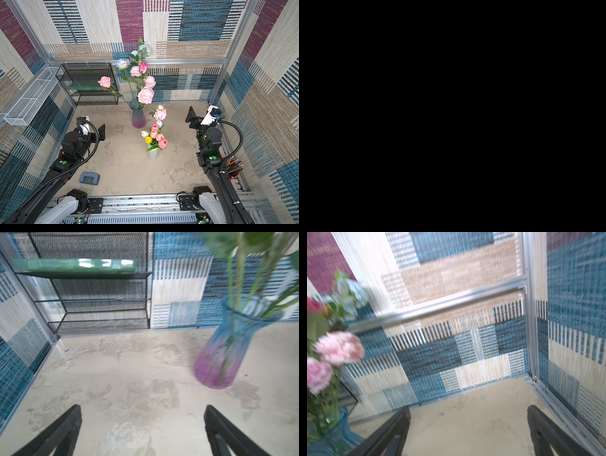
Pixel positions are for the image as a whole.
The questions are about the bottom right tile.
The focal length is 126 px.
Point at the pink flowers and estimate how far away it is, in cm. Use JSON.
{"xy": [339, 347], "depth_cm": 25.4}
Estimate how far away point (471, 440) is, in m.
0.40
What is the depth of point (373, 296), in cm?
43.4
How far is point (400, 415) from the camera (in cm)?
8.4
